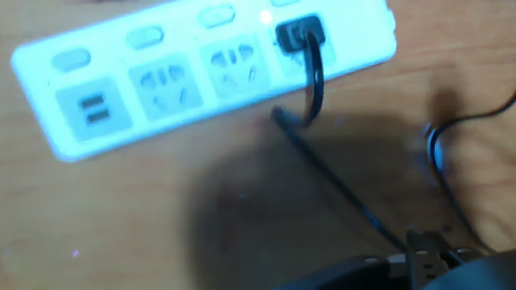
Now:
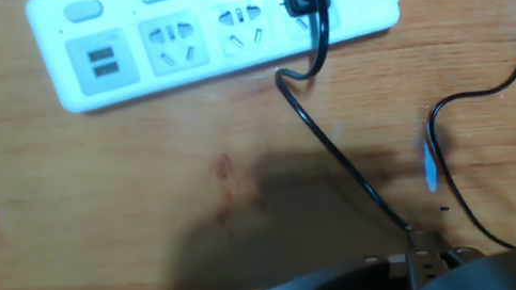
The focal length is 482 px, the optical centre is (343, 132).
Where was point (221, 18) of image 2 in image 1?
[213, 60]
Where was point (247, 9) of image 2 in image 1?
[239, 49]
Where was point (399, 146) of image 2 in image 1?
[399, 171]
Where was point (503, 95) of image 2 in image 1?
[505, 116]
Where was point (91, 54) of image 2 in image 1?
[82, 102]
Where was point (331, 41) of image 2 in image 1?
[327, 78]
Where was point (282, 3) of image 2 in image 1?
[275, 43]
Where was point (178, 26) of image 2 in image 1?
[170, 69]
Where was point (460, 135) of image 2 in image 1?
[463, 158]
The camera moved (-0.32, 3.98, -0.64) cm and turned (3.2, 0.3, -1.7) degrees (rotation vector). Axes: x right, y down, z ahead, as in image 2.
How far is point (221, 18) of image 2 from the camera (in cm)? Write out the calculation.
Same point in image 1: (213, 60)
Lens distortion: small
Without the rotation = (213, 60) rotated by (-3.2, -0.3, 1.7) degrees = (213, 83)
Parallax in y = 83 - 18 = 65 px
Pixels from centre = 83 - 132 = -49 px
Depth = (focal length * move down - pixels from centre * move ahead) / parallax = (482 * 3.98 - (-49) * (-0.64)) / 65 = (1918.36 - 31.36) / 65 = 1887 / 65 = 29.0 cm
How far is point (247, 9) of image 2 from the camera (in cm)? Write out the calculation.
Same point in image 1: (239, 49)
Lens distortion: small
Without the rotation = (239, 49) rotated by (-3.2, -0.3, 1.7) degrees = (239, 73)
Parallax in y = 73 - 9 = 64 px
Pixels from centre = 73 - 132 = -59 px
Depth = (focal length * move down - pixels from centre * move ahead) / parallax = (482 * 3.98 - (-59) * (-0.64)) / 64 = (1918.36 - 37.76) / 64 = 1880.6 / 64 = 29.4 cm
